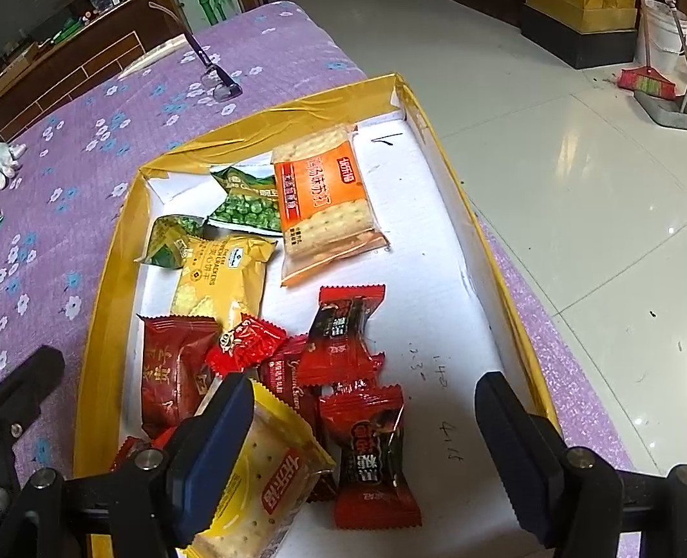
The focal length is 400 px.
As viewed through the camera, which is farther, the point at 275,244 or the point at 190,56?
the point at 190,56

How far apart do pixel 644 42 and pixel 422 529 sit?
2.359 m

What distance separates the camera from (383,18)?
2.194m

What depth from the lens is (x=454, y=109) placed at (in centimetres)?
151.7

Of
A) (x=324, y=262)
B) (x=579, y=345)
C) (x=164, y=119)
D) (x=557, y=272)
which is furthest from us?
(x=557, y=272)

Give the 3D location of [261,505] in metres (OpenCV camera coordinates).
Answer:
(-0.036, 0.096, 0.147)

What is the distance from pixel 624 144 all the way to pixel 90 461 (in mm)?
1764

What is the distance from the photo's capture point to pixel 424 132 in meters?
0.238

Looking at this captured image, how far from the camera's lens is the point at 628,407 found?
78.5 centimetres

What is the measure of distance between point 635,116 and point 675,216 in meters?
0.596

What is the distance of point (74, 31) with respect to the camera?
2.824ft

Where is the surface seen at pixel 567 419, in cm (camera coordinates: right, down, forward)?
(10.8, 6.9, 16.1)

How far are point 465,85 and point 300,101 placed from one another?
161.9 centimetres

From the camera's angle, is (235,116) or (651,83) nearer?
(235,116)

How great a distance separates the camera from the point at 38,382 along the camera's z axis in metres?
0.108

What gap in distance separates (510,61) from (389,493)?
2.088 metres

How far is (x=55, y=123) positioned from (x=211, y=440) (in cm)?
75.5

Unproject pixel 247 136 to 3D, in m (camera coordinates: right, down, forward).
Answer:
(-0.078, -0.114, 0.297)

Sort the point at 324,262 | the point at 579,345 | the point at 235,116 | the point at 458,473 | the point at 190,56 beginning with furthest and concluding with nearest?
the point at 579,345 > the point at 190,56 > the point at 235,116 > the point at 324,262 > the point at 458,473

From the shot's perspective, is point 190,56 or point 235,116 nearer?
point 235,116

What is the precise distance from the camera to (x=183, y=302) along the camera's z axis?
219mm

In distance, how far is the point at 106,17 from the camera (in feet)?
2.821

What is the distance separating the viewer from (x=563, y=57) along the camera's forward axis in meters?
1.580
